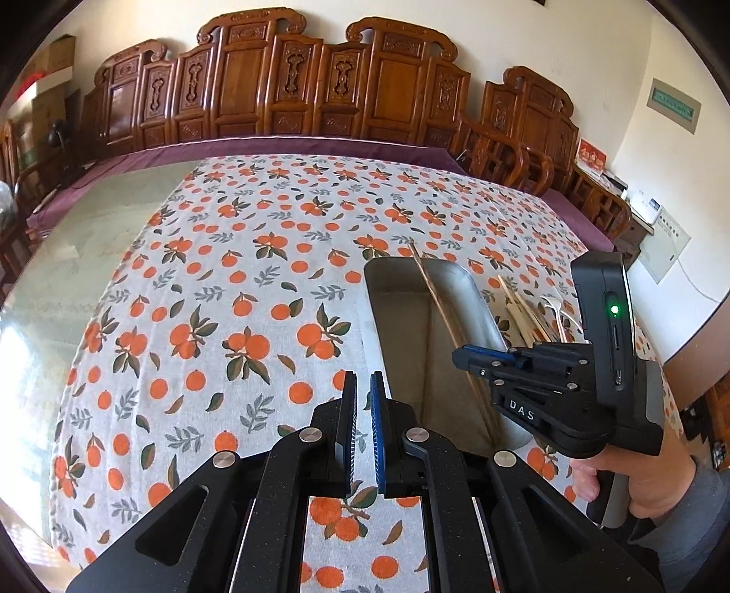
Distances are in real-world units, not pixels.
Query: Pixel 591,311 to pixel 403,446, how far?
Result: 112 mm
Query: Range to pixel 591,311?
Result: 106 mm
Query: Let me know the depth of pixel 150,198.
Result: 408 mm
Query: Determine the distance from pixel 589,183 to pixel 370,522.
Result: 1806 mm
Query: Say whether pixel 370,522 sits closer to the lens than pixel 403,446 does.
Result: no
Query: Depth of pixel 418,96 from the viewer?
Result: 1005 mm
Query: Give me the depth of pixel 589,183.
Result: 1090 mm
Query: please estimate depth for pixel 424,298
Result: 334 mm
